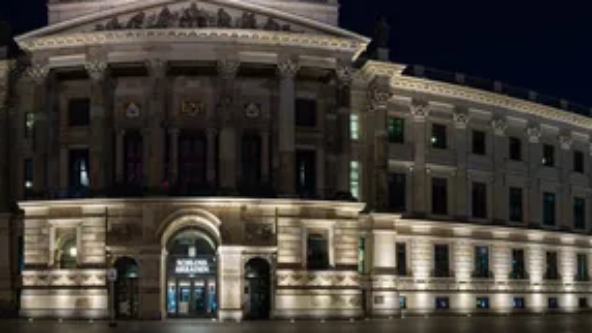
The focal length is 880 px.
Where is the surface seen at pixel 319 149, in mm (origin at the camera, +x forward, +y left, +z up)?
(62519, -1614, 1167)

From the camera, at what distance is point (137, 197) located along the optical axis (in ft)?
187

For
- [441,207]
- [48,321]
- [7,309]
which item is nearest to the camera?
[48,321]

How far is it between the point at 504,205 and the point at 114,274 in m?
38.5

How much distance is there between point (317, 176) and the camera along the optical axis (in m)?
62.2

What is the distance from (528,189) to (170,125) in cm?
3704

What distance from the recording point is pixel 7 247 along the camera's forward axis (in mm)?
64807

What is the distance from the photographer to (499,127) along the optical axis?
79265 millimetres

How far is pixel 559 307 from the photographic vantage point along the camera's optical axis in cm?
8249

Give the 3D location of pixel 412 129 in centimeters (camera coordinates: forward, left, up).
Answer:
(7321, -936, 303)

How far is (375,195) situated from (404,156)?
21.5ft

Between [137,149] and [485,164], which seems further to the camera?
[485,164]

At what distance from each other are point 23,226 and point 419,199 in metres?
31.3

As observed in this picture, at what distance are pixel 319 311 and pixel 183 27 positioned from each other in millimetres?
21035

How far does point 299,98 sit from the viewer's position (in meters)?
63.2

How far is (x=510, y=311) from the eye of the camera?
3051 inches

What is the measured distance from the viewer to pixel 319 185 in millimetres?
61805

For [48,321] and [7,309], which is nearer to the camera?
[48,321]

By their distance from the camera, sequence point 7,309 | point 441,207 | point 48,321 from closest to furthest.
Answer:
point 48,321
point 7,309
point 441,207

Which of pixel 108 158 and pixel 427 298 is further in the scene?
pixel 427 298

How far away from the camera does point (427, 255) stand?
7269 centimetres

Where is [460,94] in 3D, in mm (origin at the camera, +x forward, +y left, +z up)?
(75574, -13541, 6036)

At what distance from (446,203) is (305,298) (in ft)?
68.3
